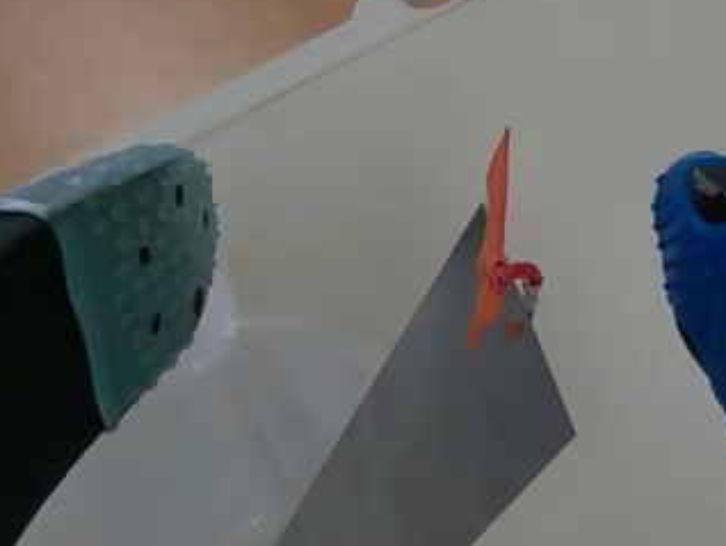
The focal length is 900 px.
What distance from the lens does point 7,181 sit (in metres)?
0.649

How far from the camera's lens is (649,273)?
279 mm

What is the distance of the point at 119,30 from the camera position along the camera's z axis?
27.37 inches

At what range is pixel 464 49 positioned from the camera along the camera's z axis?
334 mm

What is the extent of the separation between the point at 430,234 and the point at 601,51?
9.8cm

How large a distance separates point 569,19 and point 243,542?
214 millimetres

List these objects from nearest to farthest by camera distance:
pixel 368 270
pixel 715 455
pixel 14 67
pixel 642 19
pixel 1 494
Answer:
pixel 1 494
pixel 715 455
pixel 368 270
pixel 642 19
pixel 14 67

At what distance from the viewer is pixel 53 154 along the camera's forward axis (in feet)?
2.139

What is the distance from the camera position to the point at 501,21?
33.6 cm

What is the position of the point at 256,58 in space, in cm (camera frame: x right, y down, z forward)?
(-7.6, -15.7, 65.8)

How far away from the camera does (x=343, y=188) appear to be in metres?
0.317

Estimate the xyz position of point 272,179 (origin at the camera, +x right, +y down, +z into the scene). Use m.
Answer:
(-0.031, -0.034, 0.324)

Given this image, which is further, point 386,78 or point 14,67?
point 14,67

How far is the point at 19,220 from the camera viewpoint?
0.348 ft

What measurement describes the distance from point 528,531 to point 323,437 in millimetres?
67

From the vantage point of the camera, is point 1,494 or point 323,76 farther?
point 323,76

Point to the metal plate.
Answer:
[425,464]

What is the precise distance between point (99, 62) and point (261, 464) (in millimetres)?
484
